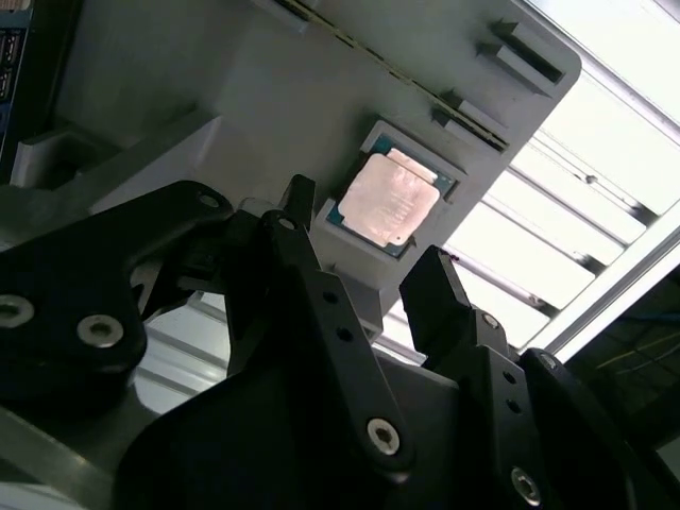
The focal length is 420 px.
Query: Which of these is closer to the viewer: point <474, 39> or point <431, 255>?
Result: Going with point <431, 255>.
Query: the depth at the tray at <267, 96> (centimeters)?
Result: Depth: 20.9 cm.
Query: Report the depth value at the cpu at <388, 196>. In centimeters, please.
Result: I'd say 21.7 cm.
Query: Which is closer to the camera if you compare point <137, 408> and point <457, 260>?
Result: Going with point <137, 408>.
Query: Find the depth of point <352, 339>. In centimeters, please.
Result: It's roughly 7.8 cm from the lens.
